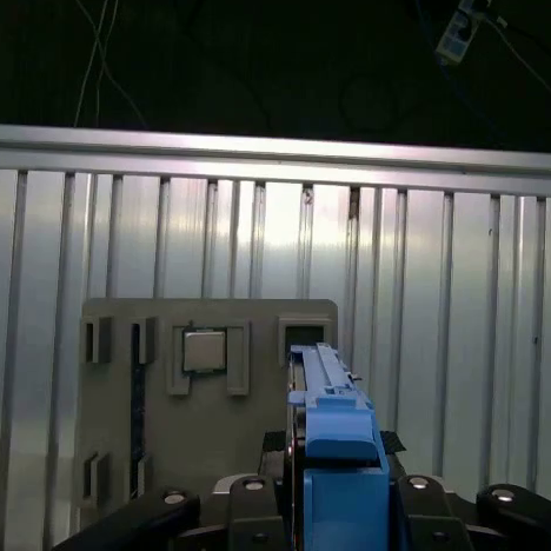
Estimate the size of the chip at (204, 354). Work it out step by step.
Actual span ~ 3.4 cm
Opposite edges: (204, 330), (204, 372)
Span in the image = 372 - 330 = 42 px
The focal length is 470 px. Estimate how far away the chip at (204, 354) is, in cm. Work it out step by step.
Distance = focal length * actual span / span in the image = 470 * 3.4 / 42 = 38.0 cm
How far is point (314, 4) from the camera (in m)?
1.228
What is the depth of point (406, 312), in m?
0.393
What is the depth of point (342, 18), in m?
1.229
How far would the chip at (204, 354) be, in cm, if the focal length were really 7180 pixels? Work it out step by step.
Distance = focal length * actual span / span in the image = 7180 * 3.4 / 42 = 581.2 cm
